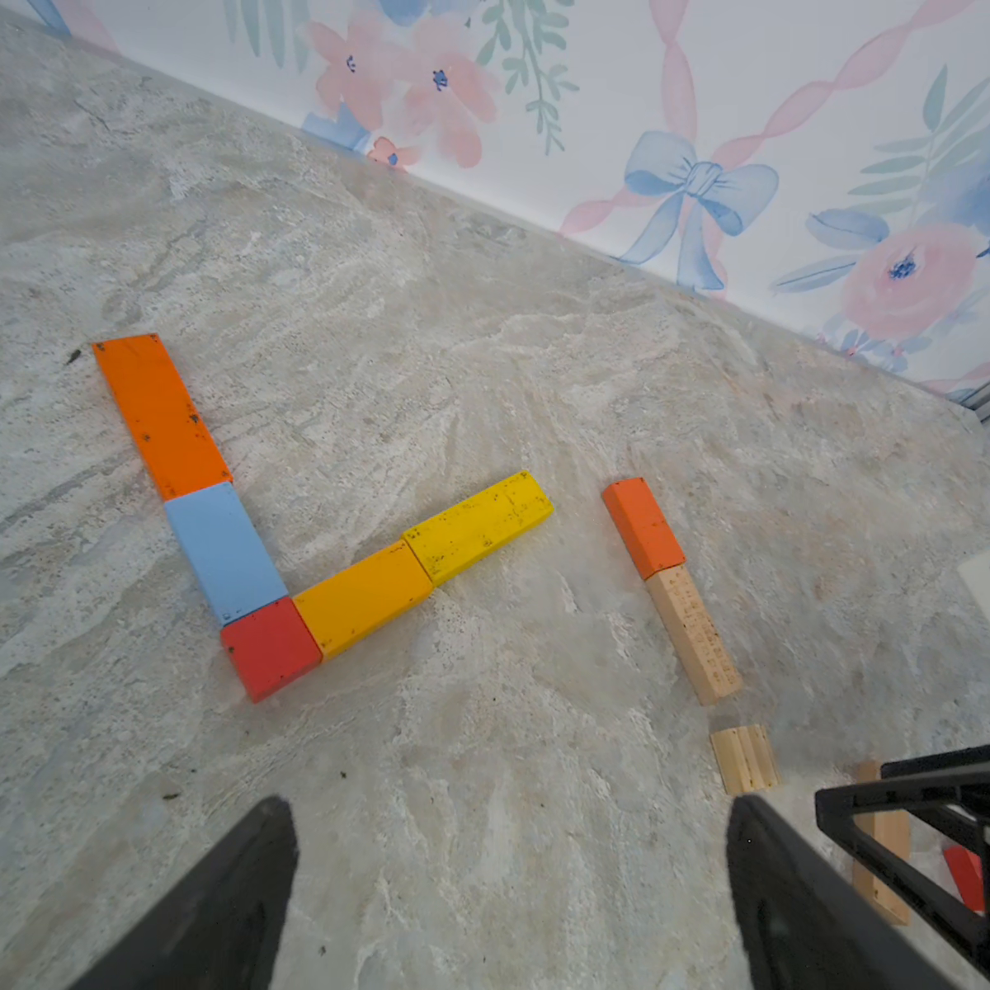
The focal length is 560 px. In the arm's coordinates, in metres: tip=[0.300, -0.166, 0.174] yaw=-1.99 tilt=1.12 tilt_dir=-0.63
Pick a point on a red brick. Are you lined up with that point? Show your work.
Red brick: pixel (271, 644)
Where the gripper would land if lowered vertically: (354, 871)
Error right in the image ≈ -0.049 m
Error up in the image ≈ 0.073 m
Image right, in the arm's axes = (cos(yaw), sin(yaw)) = (cos(-1.99), sin(-1.99)) = (-0.407, -0.913)
Image up, in the arm's axes = (-sin(yaw), cos(yaw)) = (0.913, -0.407)
Move = error right · image right + error up · image up = -0.049 · (-0.407, -0.913) + 0.073 · (0.913, -0.407) = (0.087, 0.015) m
Target = tip + move = (0.300, -0.166) + (0.087, 0.015) = (0.387, -0.151) m
Distance to move = √(0.087² + 0.015²) = 0.088 m
Lined up (within 0.02 m)? 0.088 ≥ 0.02, so no
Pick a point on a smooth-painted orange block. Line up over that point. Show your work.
Smooth-painted orange block: pixel (166, 424)
Where the gripper would land if lowered vertically: (354, 871)
Error right in the image ≈ -0.116 m
Error up in the image ≈ 0.163 m
Image right, in the arm's axes = (cos(yaw), sin(yaw)) = (cos(-1.99), sin(-1.99)) = (-0.407, -0.913)
Image up, in the arm's axes = (-sin(yaw), cos(yaw)) = (0.913, -0.407)
Move = error right · image right + error up · image up = -0.116 · (-0.407, -0.913) + 0.163 · (0.913, -0.407) = (0.196, 0.040) m
Target = tip + move = (0.300, -0.166) + (0.196, 0.040) = (0.496, -0.126) m
Distance to move = √(0.196² + 0.040²) = 0.200 m
Already lined up (within 0.02 m)? 0.200 ≥ 0.02, so no
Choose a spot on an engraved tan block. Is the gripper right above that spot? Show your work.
Engraved tan block: pixel (716, 678)
Where the gripper would land if lowered vertically: (354, 871)
Error right in the image ≈ 0.187 m
Error up in the image ≈ 0.090 m
Image right, in the arm's axes = (cos(yaw), sin(yaw)) = (cos(-1.99), sin(-1.99)) = (-0.407, -0.913)
Image up, in the arm's axes = (-sin(yaw), cos(yaw)) = (0.913, -0.407)
Move = error right · image right + error up · image up = 0.187 · (-0.407, -0.913) + 0.090 · (0.913, -0.407) = (0.006, -0.207) m
Target = tip + move = (0.300, -0.166) + (0.006, -0.207) = (0.306, -0.373) m
Distance to move = √(0.006² + (-0.207)²) = 0.207 m
Lined up (within 0.02 m)? 0.207 ≥ 0.02, so no
